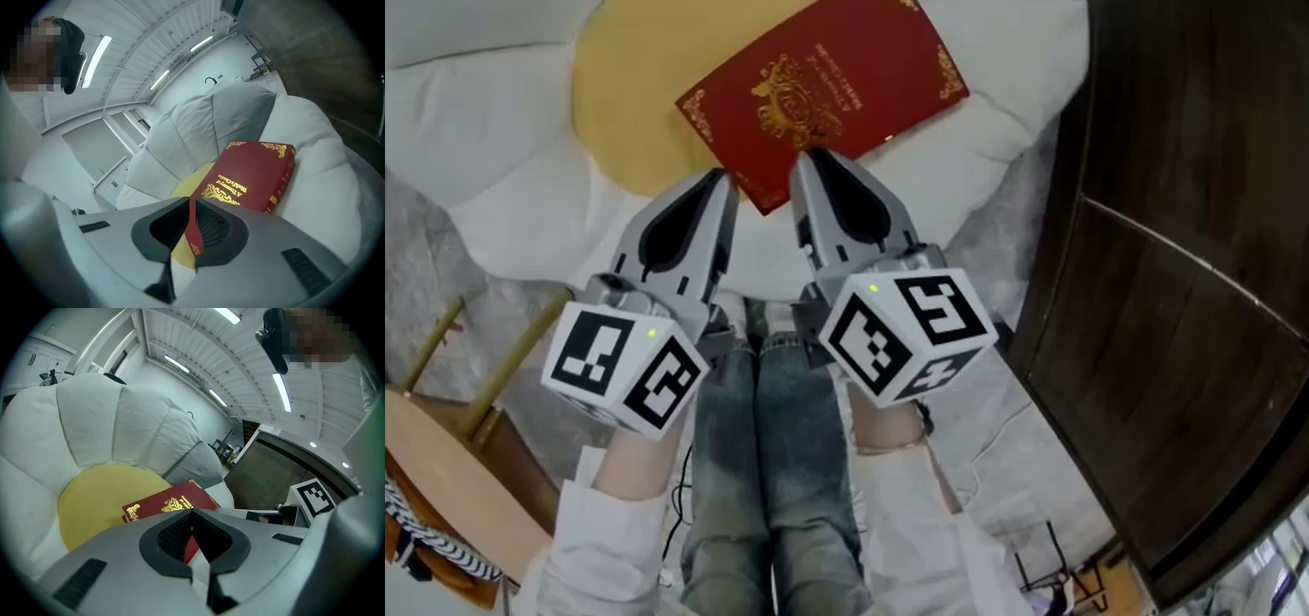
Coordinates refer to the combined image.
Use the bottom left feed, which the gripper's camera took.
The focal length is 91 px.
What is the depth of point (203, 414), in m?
4.74
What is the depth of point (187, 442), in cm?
44.2
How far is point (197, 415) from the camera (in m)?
4.70
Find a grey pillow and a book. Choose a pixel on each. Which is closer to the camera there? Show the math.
Grey pillow: at (193, 467), depth: about 41.6 cm
Book: at (174, 503), depth: about 22.7 cm
Comparison: 22.7 < 41.6
Closer: book
